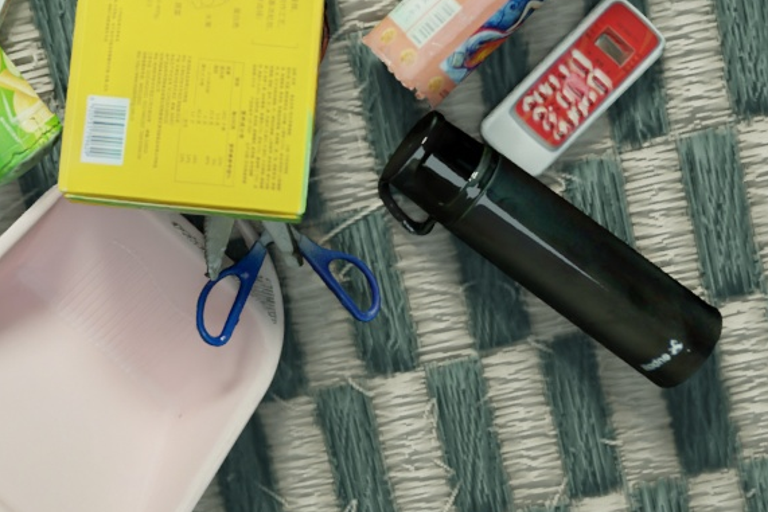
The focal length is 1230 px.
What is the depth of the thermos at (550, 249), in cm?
85.5
